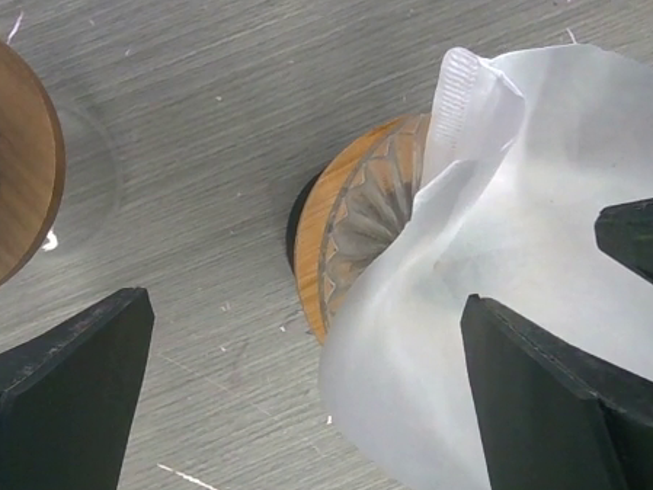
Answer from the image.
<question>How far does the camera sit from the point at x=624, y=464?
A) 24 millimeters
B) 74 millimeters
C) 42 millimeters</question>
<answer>B) 74 millimeters</answer>
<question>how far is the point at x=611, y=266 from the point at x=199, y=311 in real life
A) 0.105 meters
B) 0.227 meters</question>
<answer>B) 0.227 meters</answer>
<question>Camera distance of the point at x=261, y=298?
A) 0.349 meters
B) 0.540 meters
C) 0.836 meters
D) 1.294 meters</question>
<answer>A) 0.349 meters</answer>
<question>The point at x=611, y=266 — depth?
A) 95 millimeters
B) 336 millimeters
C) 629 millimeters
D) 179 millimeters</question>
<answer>D) 179 millimeters</answer>
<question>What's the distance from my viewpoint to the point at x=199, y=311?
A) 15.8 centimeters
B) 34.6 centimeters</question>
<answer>B) 34.6 centimeters</answer>
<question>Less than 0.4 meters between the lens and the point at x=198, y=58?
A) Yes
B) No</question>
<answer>A) Yes</answer>
